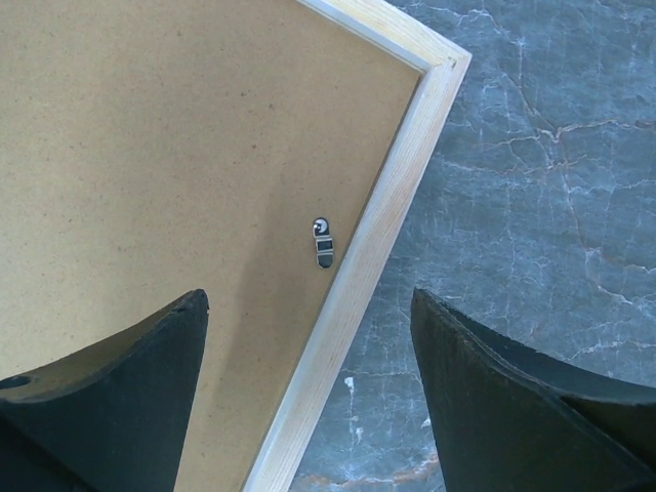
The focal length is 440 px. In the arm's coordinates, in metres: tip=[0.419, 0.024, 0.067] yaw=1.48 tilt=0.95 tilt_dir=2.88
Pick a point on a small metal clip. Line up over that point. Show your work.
Small metal clip: at (324, 241)
Spot straight below the gripper: (280, 290)
Error right in the image: about 0.019 m
Error up in the image: about 0.023 m
Image right, in the arm's axes = (cos(yaw), sin(yaw)) = (cos(1.48), sin(1.48)) = (0.091, 0.996)
Image up, in the arm's axes = (-sin(yaw), cos(yaw)) = (-0.996, 0.091)
Move = error right * image right + error up * image up = 0.019 * (0.091, 0.996) + 0.023 * (-0.996, 0.091) = (-0.021, 0.021) m
Goal = tip + move = (0.419, 0.024) + (-0.021, 0.021) = (0.398, 0.045) m
Distance to move = sqrt((-0.021)^2 + 0.021^2) = 0.030 m
Lined up already (within 0.02 m)? 0.030 >= 0.02, so no
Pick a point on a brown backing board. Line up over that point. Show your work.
Brown backing board: at (127, 138)
Spot straight below the gripper: (280, 290)
Error right in the image: about -0.067 m
Error up in the image: about 0.066 m
Image right, in the arm's axes = (cos(yaw), sin(yaw)) = (cos(1.48), sin(1.48)) = (0.091, 0.996)
Image up, in the arm's axes = (-sin(yaw), cos(yaw)) = (-0.996, 0.091)
Move = error right * image right + error up * image up = -0.067 * (0.091, 0.996) + 0.066 * (-0.996, 0.091) = (-0.072, -0.061) m
Goal = tip + move = (0.419, 0.024) + (-0.072, -0.061) = (0.347, -0.037) m
Distance to move = sqrt((-0.072)^2 + (-0.061)^2) = 0.094 m
Lined up already (within 0.02 m)? 0.094 >= 0.02, so no
